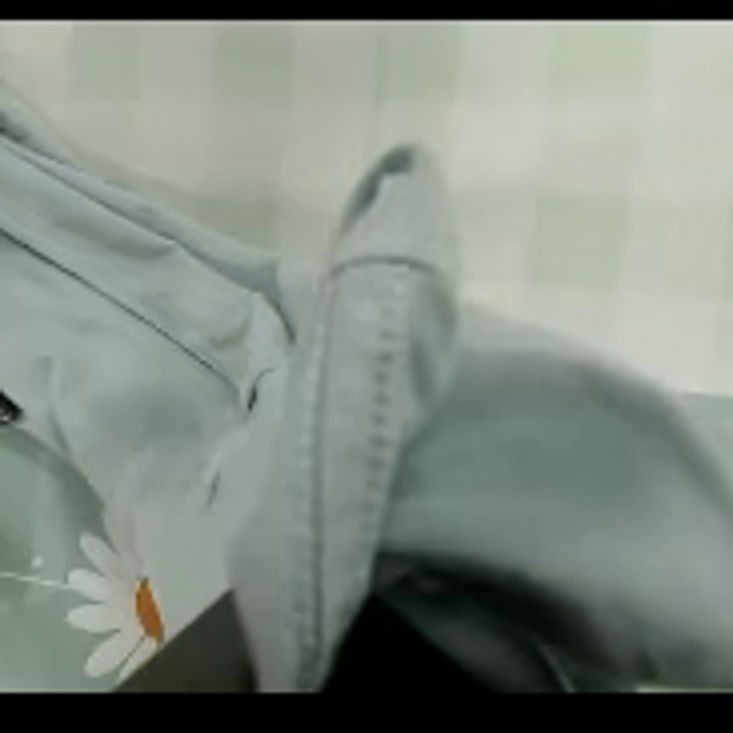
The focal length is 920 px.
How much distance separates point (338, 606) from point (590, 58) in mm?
311

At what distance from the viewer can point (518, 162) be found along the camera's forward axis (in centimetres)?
41.1

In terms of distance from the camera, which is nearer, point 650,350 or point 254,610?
point 254,610

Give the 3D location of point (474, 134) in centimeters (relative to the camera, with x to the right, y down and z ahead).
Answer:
(4.7, -10.2, 41.6)

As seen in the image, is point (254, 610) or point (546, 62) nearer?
point (254, 610)

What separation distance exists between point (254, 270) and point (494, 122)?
0.127 metres

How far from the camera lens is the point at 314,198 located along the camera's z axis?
43.5cm

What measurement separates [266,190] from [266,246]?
27 mm

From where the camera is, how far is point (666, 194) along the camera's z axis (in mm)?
397

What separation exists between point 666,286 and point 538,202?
64mm

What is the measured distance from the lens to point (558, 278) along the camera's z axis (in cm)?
40.9

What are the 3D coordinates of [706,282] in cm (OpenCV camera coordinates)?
(13.9, -3.4, 39.4)

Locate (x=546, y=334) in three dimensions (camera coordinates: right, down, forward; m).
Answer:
(0.078, -0.014, 0.410)

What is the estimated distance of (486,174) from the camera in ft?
1.361

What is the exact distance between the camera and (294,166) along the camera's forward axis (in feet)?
1.434

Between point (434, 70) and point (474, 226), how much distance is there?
72 millimetres

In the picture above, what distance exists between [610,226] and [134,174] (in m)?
0.229

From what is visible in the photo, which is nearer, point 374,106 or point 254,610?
point 254,610

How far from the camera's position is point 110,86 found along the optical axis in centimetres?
46.0

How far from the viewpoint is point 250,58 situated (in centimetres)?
44.2

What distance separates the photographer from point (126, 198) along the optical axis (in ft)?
1.467
